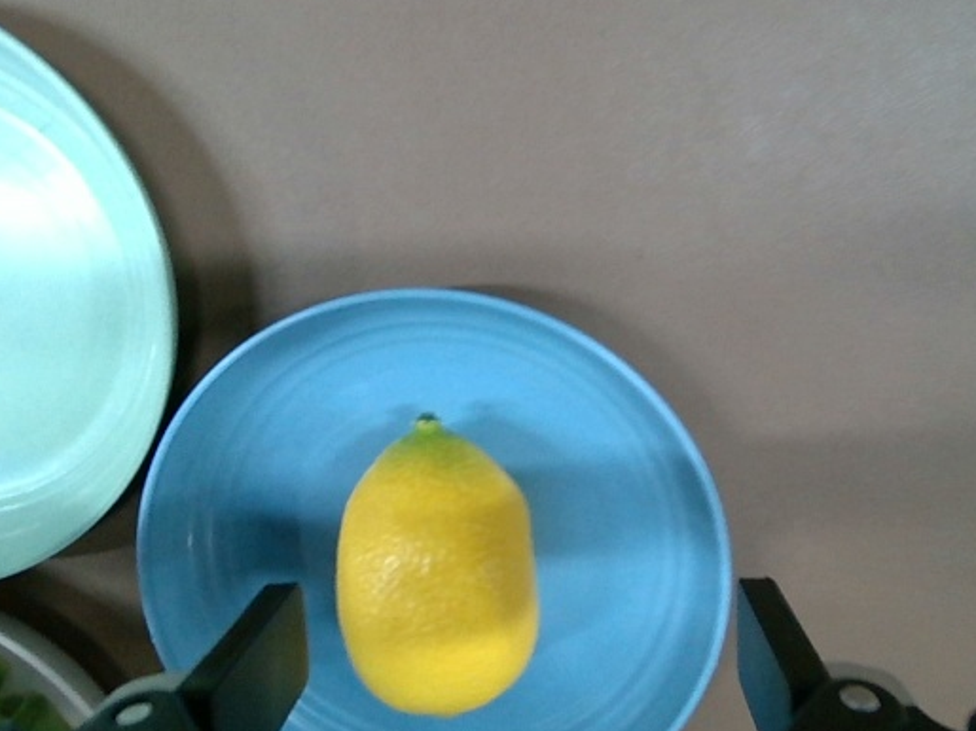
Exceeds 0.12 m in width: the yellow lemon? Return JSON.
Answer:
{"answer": false}
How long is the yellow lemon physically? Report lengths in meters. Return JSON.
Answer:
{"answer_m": 0.084}
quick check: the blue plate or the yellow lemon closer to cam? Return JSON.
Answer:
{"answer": "yellow lemon"}
